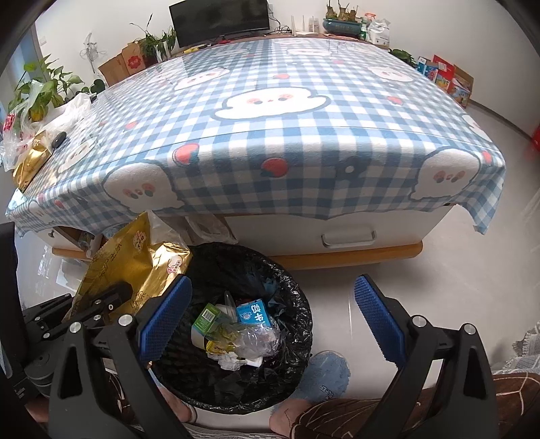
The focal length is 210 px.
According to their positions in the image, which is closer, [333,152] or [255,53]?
[333,152]

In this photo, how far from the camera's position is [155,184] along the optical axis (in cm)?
18.2

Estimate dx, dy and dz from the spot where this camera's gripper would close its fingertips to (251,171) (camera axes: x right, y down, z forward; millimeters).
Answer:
(-21, -78, 45)

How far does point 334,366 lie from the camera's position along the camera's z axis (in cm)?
38.7

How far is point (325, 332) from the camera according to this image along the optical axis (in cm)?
47.8

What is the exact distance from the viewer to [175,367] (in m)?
0.262

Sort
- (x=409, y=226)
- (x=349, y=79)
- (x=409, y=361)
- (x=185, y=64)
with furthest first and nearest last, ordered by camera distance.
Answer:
(x=185, y=64) → (x=409, y=226) → (x=349, y=79) → (x=409, y=361)

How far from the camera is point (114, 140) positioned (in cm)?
20.5

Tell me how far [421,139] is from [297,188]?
5.37 inches

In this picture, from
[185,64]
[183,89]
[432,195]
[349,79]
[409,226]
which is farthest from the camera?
[185,64]

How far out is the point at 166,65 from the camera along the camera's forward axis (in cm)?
44.2

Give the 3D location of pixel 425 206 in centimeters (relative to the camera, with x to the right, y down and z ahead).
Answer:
(19.4, -1.7, 21.9)

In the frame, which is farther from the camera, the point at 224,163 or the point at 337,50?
the point at 337,50

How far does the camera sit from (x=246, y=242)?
37.0 cm

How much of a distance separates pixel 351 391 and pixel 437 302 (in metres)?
0.372

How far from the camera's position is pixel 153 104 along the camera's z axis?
0.248m

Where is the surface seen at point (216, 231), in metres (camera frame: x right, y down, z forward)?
(-0.104, 0.021, 0.354)

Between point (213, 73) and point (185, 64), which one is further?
point (185, 64)

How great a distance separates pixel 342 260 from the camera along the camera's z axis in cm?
40.6

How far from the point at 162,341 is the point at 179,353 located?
1.121 ft

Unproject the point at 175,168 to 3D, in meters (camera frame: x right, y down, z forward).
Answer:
(-0.091, -0.047, 0.169)

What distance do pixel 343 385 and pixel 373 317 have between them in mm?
462

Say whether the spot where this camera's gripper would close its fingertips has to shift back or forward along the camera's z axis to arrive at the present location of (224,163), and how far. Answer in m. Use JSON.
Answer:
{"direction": "forward", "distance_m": 0.038}

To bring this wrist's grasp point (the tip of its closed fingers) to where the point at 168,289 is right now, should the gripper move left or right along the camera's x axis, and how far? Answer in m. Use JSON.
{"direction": "left", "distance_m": 0.054}

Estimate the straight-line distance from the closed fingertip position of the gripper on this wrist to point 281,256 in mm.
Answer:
294

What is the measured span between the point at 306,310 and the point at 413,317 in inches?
8.96

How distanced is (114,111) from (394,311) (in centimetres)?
50.8
